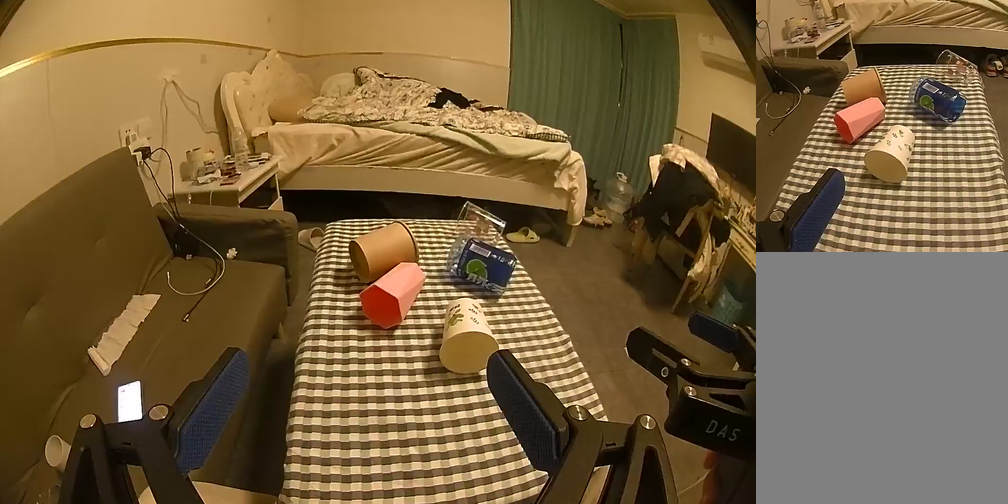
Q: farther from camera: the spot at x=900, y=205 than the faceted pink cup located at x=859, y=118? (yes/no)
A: no
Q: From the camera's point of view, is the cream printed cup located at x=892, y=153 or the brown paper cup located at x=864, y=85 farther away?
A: the brown paper cup
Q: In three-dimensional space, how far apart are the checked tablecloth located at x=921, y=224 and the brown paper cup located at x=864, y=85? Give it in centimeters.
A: 30.2cm
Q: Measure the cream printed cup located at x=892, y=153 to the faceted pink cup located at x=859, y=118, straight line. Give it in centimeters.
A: 12.6cm
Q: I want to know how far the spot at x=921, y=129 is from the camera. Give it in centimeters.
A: 42.9cm
